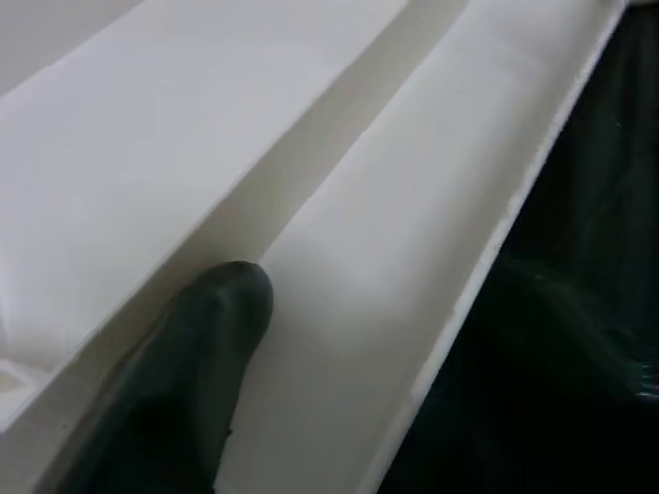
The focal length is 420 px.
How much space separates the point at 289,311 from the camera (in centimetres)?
10.0

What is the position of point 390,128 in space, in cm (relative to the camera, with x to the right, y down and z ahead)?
(1.7, -3.5, 12.5)

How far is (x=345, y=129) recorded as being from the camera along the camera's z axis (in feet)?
0.404

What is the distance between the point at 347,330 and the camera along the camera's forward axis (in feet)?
0.315

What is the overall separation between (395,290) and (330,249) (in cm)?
2.0

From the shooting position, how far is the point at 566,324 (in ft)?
0.235

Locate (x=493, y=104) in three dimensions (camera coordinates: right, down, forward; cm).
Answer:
(4.9, -4.3, 12.8)

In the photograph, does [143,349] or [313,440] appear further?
[313,440]

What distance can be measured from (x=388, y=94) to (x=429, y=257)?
0.194 feet

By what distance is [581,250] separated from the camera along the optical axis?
89 millimetres

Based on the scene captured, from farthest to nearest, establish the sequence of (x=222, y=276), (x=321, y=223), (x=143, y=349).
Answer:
(x=321, y=223) > (x=222, y=276) > (x=143, y=349)

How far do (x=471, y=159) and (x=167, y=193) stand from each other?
82mm

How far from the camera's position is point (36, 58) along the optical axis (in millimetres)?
135

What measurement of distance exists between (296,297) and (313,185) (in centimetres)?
3.3

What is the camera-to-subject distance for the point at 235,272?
0.087 meters

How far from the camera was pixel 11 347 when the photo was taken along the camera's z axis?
8.3 centimetres

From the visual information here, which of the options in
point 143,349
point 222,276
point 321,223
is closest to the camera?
point 143,349

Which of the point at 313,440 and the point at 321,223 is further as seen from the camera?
the point at 321,223

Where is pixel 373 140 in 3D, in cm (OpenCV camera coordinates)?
(1.2, -3.1, 12.3)

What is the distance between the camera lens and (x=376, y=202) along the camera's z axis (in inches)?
4.48

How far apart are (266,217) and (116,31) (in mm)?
96
